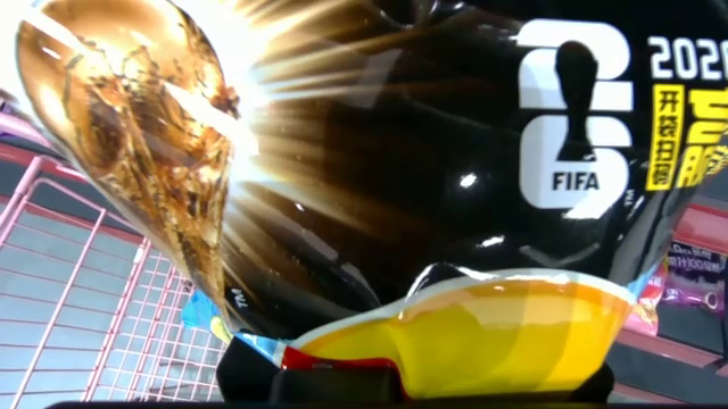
Find the real distance, not the image one, between the spot at (711,270) and the spot at (689,334).
0.136 m
What's the depth of the spot at (671,320) in this frame?
0.697 m
What depth would a depth sensor at the camera report for the spot at (689,334)?
0.690 m
i need the depth for the spot at (711,270)
0.723 m
Quick one: depth of the spot at (656,342)?
0.696 m
The spot at (700,306) — depth?
0.705 m
